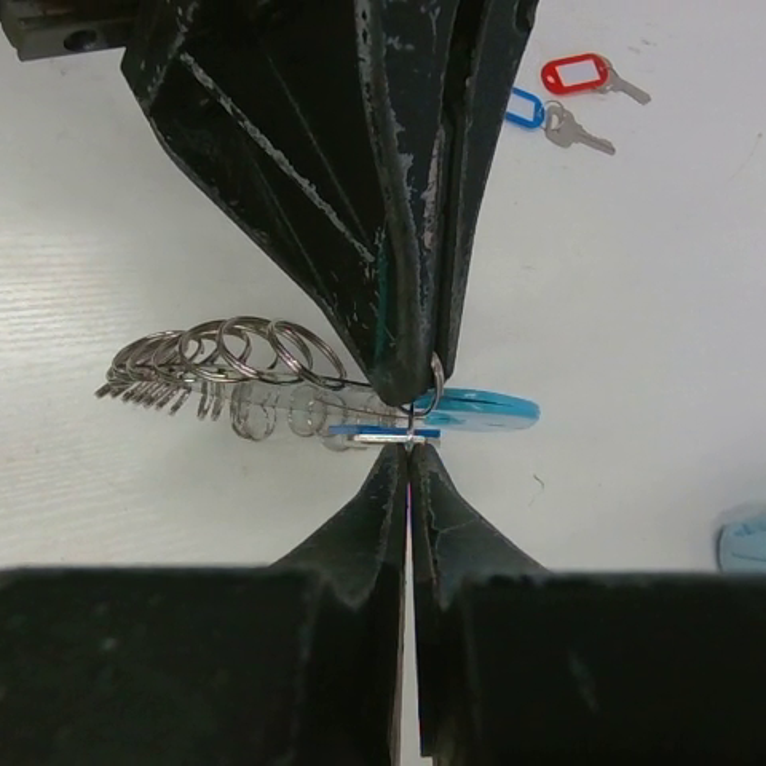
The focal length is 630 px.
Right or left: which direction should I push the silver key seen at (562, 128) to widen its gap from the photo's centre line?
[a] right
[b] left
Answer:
[a]
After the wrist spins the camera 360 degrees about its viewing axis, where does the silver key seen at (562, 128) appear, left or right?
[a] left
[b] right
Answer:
[b]
